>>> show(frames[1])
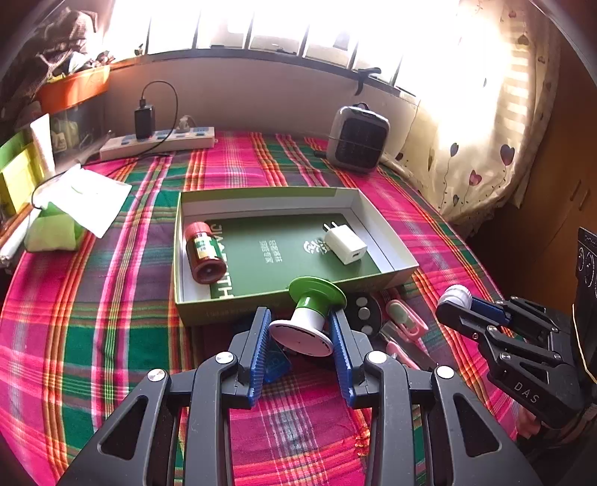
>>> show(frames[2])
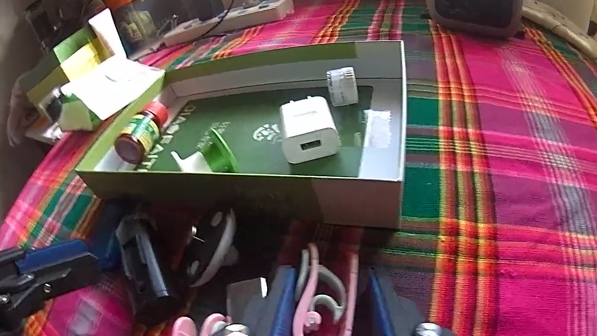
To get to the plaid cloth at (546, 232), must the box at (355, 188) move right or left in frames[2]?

right

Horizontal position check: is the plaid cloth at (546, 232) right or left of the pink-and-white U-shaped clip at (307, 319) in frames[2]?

right

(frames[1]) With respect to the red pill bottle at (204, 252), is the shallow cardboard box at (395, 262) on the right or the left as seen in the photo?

right

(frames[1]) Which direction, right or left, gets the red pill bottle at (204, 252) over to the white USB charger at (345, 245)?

right

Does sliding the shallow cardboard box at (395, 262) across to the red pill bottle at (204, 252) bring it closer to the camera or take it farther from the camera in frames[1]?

closer

